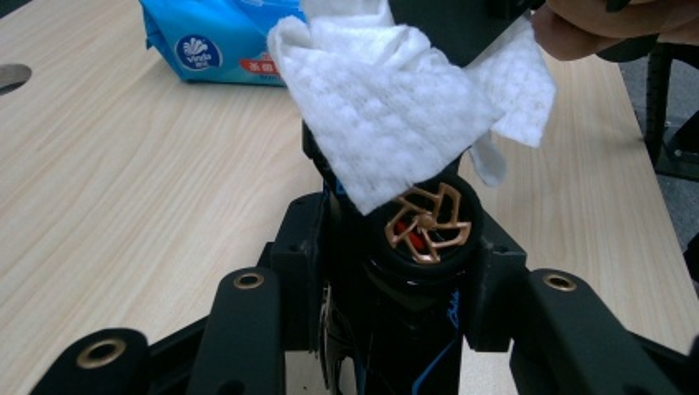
Which is nearer to the camera, would you say: the pack at (220, 41) or the point at (98, 214)? Answer: the point at (98, 214)
Which of the point at (403, 216) and the point at (198, 109) is at the greater distance from the camera? Answer: the point at (198, 109)
What is the direct line distance between the pack at (220, 41) and the wipe at (396, 106)? Answer: 24.1 cm
Of the point at (452, 119) and the point at (116, 227), which sits deeper in the scene? Answer: the point at (116, 227)
Looking at this photo, what's the depth of the wipe at (396, 106)? Answer: 6.5 cm
What's the length of the vector from the point at (228, 130) to the point at (403, 216)? Answer: 21.9 cm
Which is closer to the camera if you compare the point at (99, 231) and the point at (228, 130)? Answer: the point at (99, 231)
